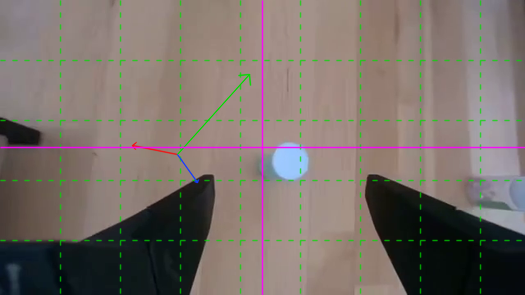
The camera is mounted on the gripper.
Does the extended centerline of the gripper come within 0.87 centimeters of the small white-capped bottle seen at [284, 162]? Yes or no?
no
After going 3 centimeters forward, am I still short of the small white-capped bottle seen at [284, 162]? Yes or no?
yes
